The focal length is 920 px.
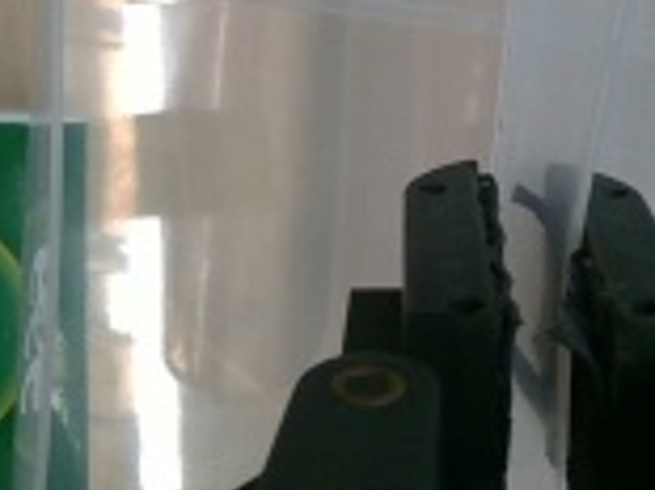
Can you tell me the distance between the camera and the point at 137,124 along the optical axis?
27.6 centimetres

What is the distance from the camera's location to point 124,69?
10.70 inches

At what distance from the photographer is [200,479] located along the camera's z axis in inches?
11.79

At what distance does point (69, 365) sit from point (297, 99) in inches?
4.11

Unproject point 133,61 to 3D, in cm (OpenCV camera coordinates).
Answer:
(-5.6, -5.4, 27.2)

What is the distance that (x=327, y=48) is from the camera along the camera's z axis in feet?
0.965

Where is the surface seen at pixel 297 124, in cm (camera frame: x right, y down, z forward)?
(-0.9, -3.9, 29.4)

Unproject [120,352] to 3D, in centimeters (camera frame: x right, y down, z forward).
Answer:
(-6.0, 3.1, 28.5)

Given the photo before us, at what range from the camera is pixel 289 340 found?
30.2 cm

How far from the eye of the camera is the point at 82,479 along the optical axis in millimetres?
286

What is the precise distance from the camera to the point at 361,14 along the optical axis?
0.974ft

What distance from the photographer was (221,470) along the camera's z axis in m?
0.301

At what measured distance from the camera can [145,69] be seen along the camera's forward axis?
0.900ft
